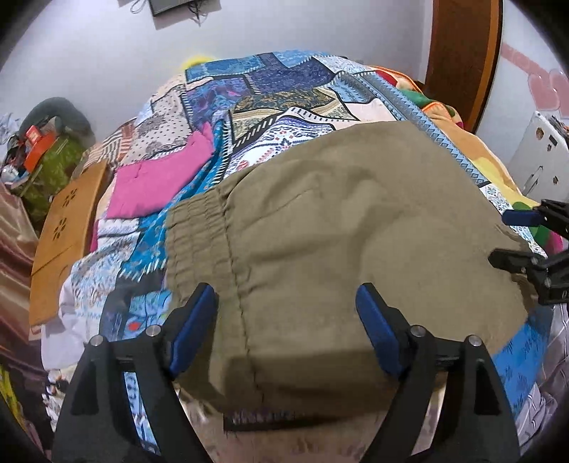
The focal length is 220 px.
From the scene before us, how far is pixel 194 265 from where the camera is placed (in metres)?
0.128

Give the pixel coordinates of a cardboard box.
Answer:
[68,228]

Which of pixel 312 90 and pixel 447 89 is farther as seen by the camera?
pixel 447 89

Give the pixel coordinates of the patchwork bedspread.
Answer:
[285, 89]

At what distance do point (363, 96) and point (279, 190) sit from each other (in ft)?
1.274

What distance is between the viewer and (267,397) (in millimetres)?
87

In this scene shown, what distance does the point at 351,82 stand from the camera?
408 millimetres

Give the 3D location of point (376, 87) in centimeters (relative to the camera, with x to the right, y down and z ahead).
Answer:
(21.3, -33.2, 40.2)

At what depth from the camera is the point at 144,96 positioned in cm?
100.6

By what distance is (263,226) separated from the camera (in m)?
0.139

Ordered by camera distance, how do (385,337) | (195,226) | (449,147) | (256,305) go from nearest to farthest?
1. (385,337)
2. (256,305)
3. (195,226)
4. (449,147)

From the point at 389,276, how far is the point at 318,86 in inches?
20.28

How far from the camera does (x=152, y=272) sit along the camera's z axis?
24.1 cm

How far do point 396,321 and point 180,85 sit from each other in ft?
2.380

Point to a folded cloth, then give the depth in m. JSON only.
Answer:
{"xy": [160, 185], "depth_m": 0.341}

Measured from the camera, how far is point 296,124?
0.274 m

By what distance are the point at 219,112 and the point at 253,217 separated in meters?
0.322

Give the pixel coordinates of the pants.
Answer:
(356, 228)

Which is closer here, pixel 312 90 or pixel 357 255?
pixel 357 255

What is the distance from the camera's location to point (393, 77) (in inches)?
16.60

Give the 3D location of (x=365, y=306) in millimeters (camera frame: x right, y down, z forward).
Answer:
(38, 37, 95)
